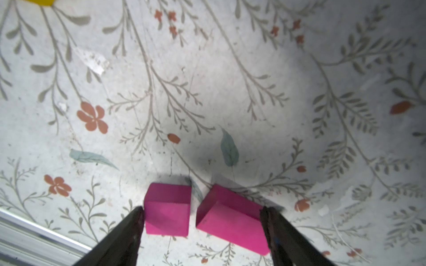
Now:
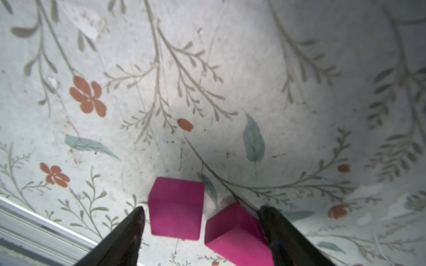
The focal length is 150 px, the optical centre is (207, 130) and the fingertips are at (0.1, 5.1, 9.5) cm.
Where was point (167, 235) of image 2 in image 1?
[160, 234]
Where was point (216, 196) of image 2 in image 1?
[202, 198]
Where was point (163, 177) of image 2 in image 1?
[156, 183]
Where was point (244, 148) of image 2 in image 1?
[222, 156]
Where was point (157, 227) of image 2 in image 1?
[151, 227]
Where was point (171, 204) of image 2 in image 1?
[163, 206]
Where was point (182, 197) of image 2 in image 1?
[173, 199]
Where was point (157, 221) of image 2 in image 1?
[151, 222]
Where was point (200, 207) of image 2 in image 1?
[188, 207]
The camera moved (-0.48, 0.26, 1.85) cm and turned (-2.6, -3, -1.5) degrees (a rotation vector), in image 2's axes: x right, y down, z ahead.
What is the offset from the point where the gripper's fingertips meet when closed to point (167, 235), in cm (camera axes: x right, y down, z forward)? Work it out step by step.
Same point in image 1: (160, 234)
Lens distortion: small, but non-square pixels can throw off triangulation
Estimated depth ≈ 9.0 cm
Right of the camera ≈ -2.4 cm
Down from the camera ≈ 5.9 cm
Offset = (right, down, depth) - fingertips = (-2.4, 5.9, 9.0) - (0.1, 5.1, 9.5) = (-2.5, 0.8, -0.5) cm
If I closed now, would that point be between the fingertips? maybe
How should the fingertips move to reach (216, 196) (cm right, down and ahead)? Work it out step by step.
Same point in image 1: (202, 198)
Lens distortion: small
Without the rotation = (202, 198) rotated by (2.6, 3, 1.5) degrees = (208, 190)
Parallax in x = 208 - 216 = -8 px, too small to triangulate
Estimated depth ≈ 9.4 cm
Right of the camera ≈ 0.6 cm
Down from the camera ≈ 3.9 cm
Offset = (right, down, depth) - fingertips = (0.6, 3.9, 9.4) - (0.1, 5.1, 9.5) = (0.5, -1.2, -0.1) cm
If I closed now, would that point be between the fingertips? maybe
